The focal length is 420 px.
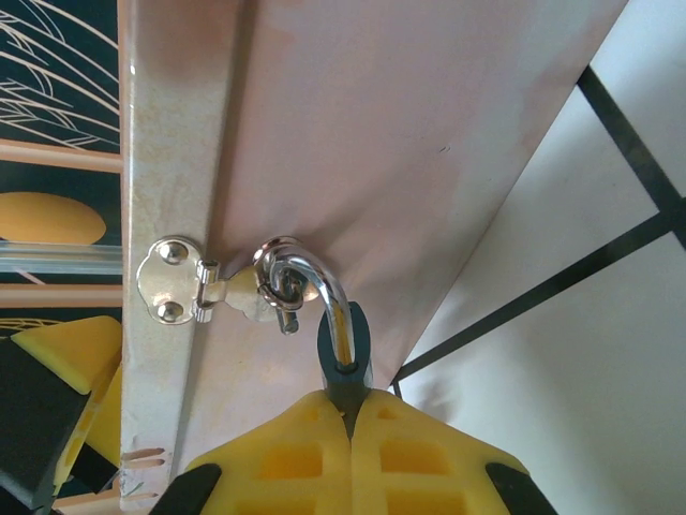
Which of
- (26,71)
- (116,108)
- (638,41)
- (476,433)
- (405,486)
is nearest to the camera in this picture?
(405,486)

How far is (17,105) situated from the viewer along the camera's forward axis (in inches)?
19.92

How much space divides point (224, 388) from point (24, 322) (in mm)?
774

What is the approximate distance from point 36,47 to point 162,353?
51.9 cm

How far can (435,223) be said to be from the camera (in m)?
0.103

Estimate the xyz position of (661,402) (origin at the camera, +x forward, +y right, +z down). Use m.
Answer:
(0.074, 0.056, 0.025)

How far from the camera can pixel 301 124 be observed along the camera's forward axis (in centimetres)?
7.4

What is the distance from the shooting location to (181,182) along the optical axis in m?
0.072

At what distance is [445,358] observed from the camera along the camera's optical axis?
125 millimetres

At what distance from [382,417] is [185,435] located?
0.259 ft

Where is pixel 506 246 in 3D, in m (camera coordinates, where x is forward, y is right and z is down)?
(0.106, 0.041, -0.004)

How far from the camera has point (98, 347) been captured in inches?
6.48

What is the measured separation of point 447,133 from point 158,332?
75 mm

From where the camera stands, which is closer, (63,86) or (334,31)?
(334,31)

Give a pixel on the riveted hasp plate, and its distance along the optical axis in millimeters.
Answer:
[172,281], 82 millimeters

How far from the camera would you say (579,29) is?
8.1cm

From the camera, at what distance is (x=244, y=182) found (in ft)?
0.254

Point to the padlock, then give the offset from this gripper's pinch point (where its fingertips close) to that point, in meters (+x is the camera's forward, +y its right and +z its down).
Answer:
(345,341), offset (-0.005, -0.001, -0.018)

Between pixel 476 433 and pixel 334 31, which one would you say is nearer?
pixel 334 31
